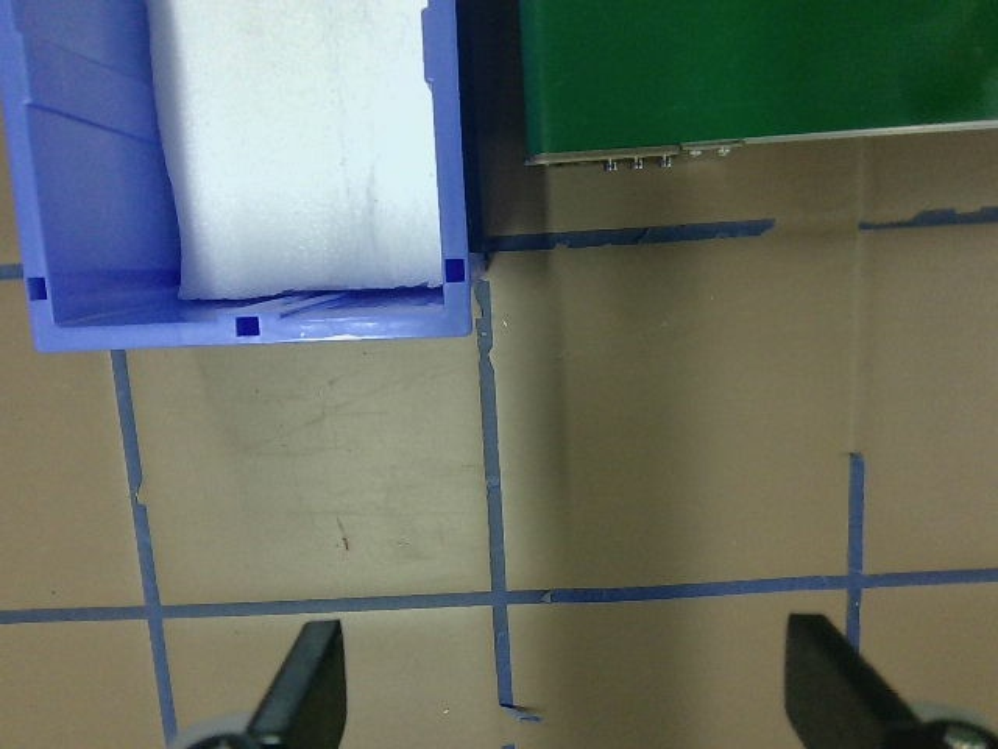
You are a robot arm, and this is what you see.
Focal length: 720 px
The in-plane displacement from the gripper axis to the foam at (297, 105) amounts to 13.3 centimeters left and 18.3 centimeters up.
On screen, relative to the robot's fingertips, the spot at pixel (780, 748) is lower.
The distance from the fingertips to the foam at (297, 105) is 35.6 centimeters.
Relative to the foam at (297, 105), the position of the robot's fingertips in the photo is lower.
